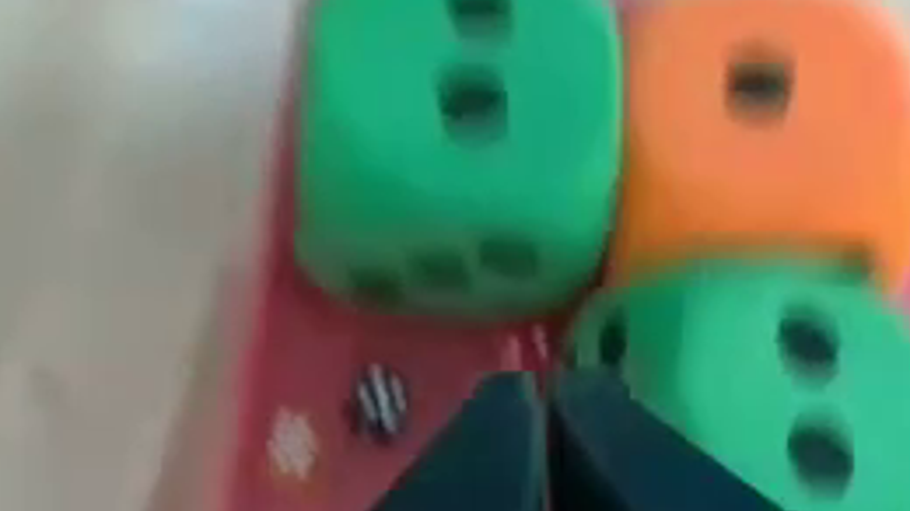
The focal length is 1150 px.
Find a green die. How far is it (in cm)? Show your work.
Pixel: (456, 82)
Edges: (298, 120), (619, 135)
Apparent size = √((619 - 298)² + (135 - 120)²) = 321 px
Physical size ≈ 7.4 cm
Distance = focal length · physical size / apparent size = 1150 · 7.4 / 321 = 26.5 cm
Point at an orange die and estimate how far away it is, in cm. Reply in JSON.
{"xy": [778, 124], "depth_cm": 27.2}
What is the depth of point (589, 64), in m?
0.28
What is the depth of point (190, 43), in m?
0.34
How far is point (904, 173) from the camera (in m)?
0.28
